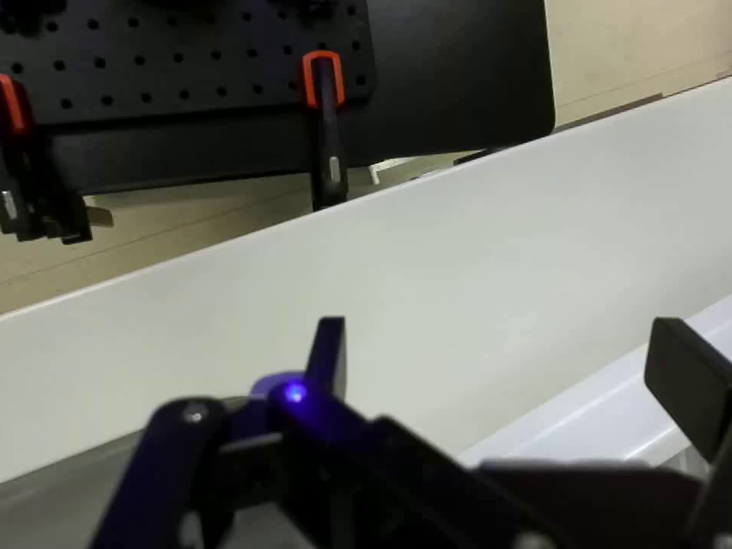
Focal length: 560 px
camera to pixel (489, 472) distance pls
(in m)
0.093 metres
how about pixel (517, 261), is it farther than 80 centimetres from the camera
nope
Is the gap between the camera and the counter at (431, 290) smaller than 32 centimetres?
nope
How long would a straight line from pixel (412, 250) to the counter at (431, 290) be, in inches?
1.3 inches
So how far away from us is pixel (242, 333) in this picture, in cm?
39.1 centimetres
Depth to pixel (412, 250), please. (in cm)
41.1 centimetres
